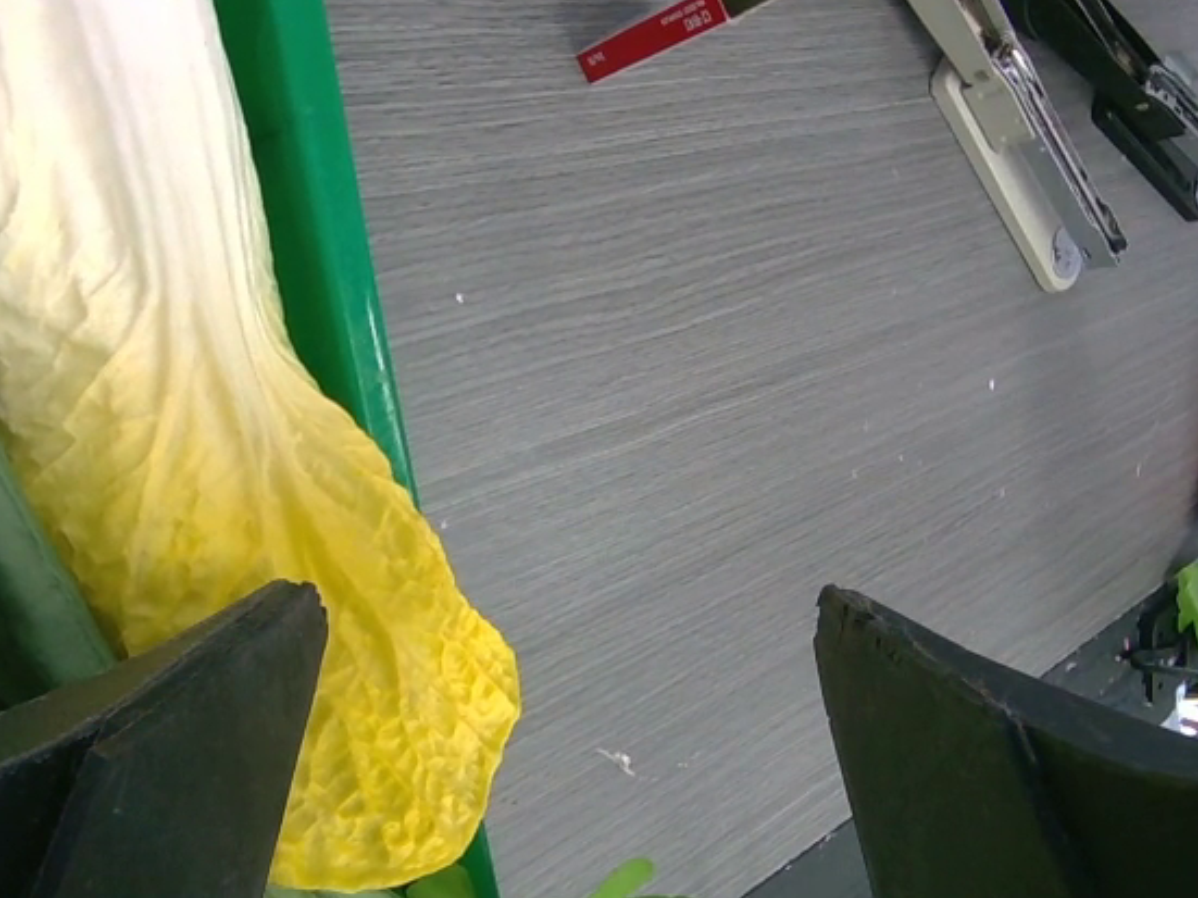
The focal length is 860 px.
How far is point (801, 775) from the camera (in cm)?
40.3
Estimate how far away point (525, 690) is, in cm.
30.9
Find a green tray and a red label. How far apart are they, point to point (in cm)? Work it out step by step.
Green tray: pixel (270, 14), depth: about 17.5 cm
Red label: pixel (701, 14), depth: about 23.7 cm
Offset across the image: about 10.4 cm
Depth offset = 23.7 - 17.5 = 6.2 cm
Straight-line distance = sqrt(offset across the image^2 + depth offset^2) = sqrt(10.4^2 + 6.2^2) = 12.1 cm
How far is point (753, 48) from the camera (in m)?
0.33
